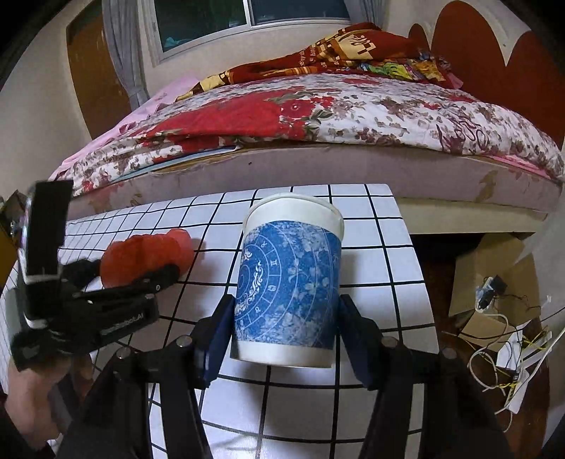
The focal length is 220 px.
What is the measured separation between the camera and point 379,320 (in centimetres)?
13.9

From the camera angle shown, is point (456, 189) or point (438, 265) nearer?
point (456, 189)

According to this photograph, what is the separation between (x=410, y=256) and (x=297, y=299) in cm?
13.3

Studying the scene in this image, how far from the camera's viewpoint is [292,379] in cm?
12.2

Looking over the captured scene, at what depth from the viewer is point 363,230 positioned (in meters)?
0.199

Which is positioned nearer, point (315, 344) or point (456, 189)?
point (315, 344)

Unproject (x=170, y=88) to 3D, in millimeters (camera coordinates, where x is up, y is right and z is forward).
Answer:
(1109, -821, 1089)

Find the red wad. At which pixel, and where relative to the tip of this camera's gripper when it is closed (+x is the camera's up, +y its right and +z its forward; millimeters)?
[148,256], offset (26, -112, 23)

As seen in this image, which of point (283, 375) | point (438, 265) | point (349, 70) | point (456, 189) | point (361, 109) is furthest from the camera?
point (349, 70)

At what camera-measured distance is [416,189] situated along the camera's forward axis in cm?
31.1

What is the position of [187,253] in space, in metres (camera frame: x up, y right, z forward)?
(-0.009, -0.092, 0.189)

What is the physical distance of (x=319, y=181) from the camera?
315mm

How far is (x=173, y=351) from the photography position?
0.217ft

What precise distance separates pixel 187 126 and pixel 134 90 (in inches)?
70.83

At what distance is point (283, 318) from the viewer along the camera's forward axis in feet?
0.291

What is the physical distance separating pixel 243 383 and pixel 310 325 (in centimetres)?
7.9

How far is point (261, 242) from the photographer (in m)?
0.107

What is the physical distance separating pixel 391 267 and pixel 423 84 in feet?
3.157

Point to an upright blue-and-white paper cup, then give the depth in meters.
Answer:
(288, 282), 0.095 meters

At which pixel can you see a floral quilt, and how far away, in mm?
(318, 117), 264 mm
